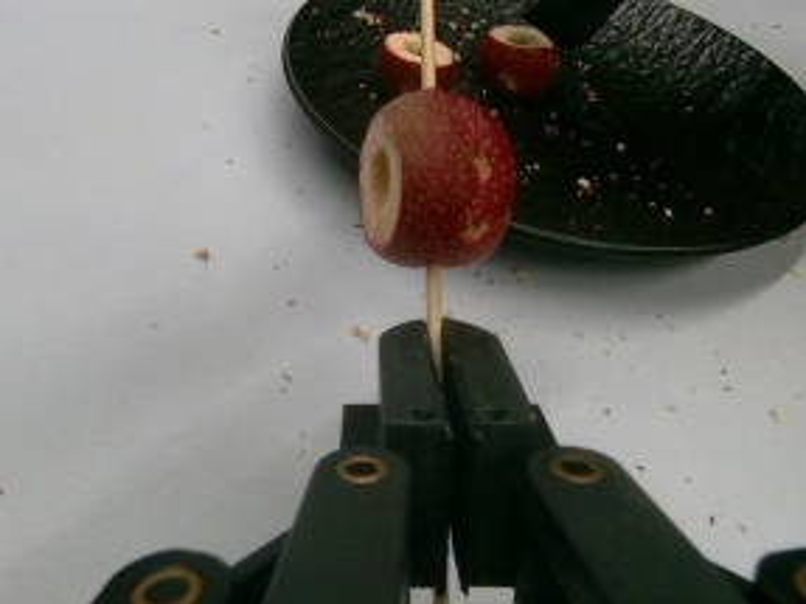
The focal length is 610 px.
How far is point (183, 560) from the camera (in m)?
0.061
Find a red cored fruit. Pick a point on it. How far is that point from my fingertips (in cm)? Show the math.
Where the fingertips would meet: pixel (423, 377), depth ≈ 11.4 cm
Red cored fruit: pixel (433, 161), depth ≈ 8.0 cm
Ahead = object depth - fingertip depth = 8.0 - 11.4 = -3.4 cm
Right of the fingertips ≈ -0.1 cm
Down from the fingertips ≈ -3.1 cm
Distance = √(ahead² + right² + down²) = √((-3.4)² + (-0.1)² + (-3.1)²) = 4.6 cm
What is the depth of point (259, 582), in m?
0.065
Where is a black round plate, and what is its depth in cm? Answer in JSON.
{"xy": [675, 141], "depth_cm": 23.6}
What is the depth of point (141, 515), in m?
0.132
